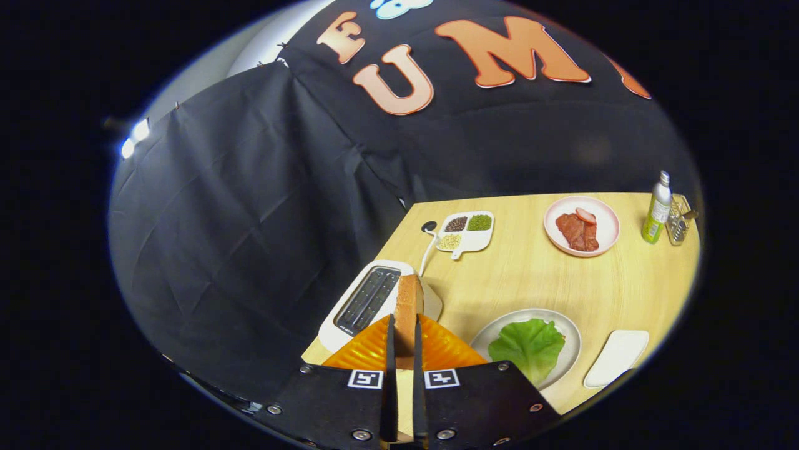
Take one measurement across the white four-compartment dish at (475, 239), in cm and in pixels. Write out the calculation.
True size ≈ 15.3 cm
Edges: (438, 238), (492, 232)
Size in the image = sqrt((492 - 438)^2 + (238 - 232)^2) = 54 px
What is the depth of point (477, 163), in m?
0.706
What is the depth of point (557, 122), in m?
0.374
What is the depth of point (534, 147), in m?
0.499
